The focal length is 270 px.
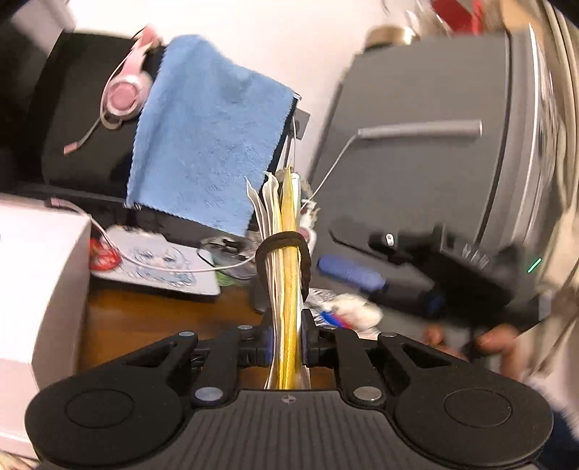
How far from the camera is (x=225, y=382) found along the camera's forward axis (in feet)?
0.213

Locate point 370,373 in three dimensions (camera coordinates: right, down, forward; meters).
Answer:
(0.023, 0.034, 0.069)

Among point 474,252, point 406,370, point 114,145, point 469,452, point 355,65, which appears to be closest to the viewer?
point 469,452

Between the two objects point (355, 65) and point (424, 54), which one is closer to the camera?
point (424, 54)

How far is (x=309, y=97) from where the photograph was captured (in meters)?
0.721

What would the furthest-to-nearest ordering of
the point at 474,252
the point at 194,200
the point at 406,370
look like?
the point at 194,200
the point at 474,252
the point at 406,370

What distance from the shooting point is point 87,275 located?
1.014 ft

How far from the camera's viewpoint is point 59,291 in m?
0.153

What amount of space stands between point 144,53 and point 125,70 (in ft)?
0.157

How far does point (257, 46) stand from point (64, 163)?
576mm

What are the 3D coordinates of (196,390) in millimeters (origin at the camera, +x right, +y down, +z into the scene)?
(-24, 35, 60)

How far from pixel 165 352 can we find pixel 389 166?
1.797 feet

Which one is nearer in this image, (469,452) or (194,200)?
(469,452)

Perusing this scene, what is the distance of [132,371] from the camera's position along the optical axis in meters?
0.063

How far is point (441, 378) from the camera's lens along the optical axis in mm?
61

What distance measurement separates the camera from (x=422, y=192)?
1.470ft

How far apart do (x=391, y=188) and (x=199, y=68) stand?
461 millimetres

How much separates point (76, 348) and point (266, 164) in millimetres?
534

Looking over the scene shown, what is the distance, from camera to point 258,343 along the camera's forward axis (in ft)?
0.328

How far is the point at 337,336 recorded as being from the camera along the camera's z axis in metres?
0.097

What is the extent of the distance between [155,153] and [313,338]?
0.510 m

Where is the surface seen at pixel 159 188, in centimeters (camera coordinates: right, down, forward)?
(-26.9, -13.5, 49.9)

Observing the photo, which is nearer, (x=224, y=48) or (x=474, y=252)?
(x=474, y=252)
